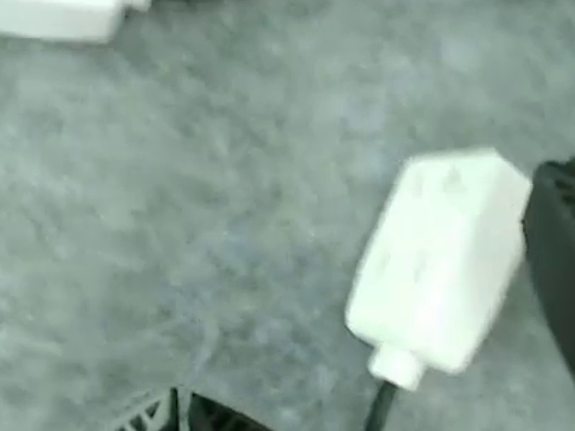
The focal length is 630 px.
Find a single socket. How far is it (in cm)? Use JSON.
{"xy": [440, 263], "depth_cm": 14.9}
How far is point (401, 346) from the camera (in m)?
0.155
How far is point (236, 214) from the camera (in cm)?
16.4
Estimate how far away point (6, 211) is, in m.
0.150
